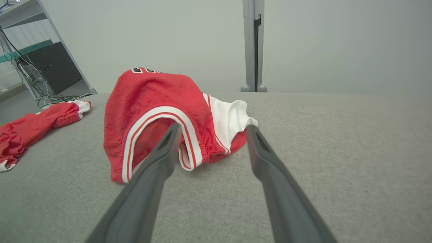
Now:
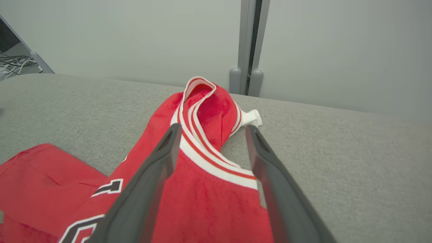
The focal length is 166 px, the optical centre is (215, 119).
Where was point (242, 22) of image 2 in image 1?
[248, 53]
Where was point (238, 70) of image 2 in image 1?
[247, 87]
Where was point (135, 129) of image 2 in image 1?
hidden
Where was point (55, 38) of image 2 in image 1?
[114, 77]
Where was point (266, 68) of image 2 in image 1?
[269, 83]
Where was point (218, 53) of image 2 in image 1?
[232, 76]
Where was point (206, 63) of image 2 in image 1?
[224, 85]
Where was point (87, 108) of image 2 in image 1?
hidden
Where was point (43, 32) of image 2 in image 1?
[106, 73]
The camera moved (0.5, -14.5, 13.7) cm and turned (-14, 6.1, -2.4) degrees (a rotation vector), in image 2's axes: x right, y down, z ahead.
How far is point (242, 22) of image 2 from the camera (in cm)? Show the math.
Same point in image 1: (248, 53)
Lens distortion: small
Without the rotation = (248, 53) rotated by (14, -6.1, 2.4) degrees = (237, 3)
Parallax in y = 3 - 22 = -19 px
Pixels from centre = 3 - 119 = -116 px
Depth = (focal length * move down - pixels from centre * move ahead) / parallax = (166 * (-14.5) - (-116) * 13.7) / (-19) = (-2407 - (-1589.2)) / (-19) = -817.8 / (-19) = 43.0 cm
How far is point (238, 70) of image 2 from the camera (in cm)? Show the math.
Same point in image 1: (247, 87)
Lens distortion: small
Without the rotation = (247, 87) rotated by (14, -6.1, 2.4) degrees = (233, 44)
Parallax in y = 44 - 70 = -26 px
Pixels from centre = 44 - 119 = -75 px
Depth = (focal length * move down - pixels from centre * move ahead) / parallax = (166 * (-14.5) - (-75) * 13.7) / (-26) = (-2407 - (-1027.5)) / (-26) = -1379.5 / (-26) = 53.1 cm
